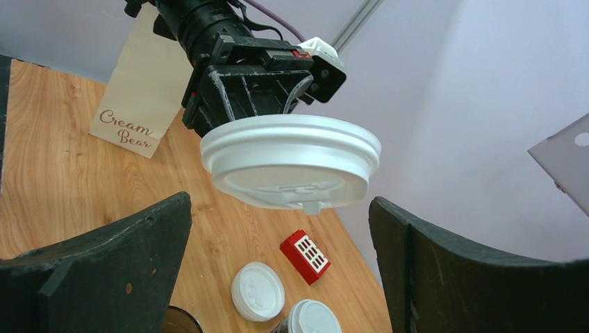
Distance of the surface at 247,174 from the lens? 128 millimeters.
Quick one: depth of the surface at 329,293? 618 millimeters.
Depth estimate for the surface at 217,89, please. 190 millimeters.
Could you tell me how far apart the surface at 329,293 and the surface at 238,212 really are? 254 millimeters.
